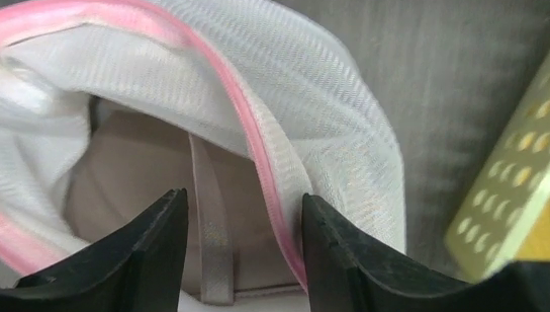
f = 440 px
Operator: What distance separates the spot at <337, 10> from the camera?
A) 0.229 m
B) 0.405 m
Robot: A)
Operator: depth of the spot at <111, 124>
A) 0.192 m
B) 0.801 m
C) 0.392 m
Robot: A)
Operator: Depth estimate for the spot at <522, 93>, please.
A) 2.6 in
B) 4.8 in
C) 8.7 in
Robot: C)
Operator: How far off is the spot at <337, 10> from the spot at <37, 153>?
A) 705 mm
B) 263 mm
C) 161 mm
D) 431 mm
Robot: C)
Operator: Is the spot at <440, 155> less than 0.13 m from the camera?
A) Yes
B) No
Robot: B)
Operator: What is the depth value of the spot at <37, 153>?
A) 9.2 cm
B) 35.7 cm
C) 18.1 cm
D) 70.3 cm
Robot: C)
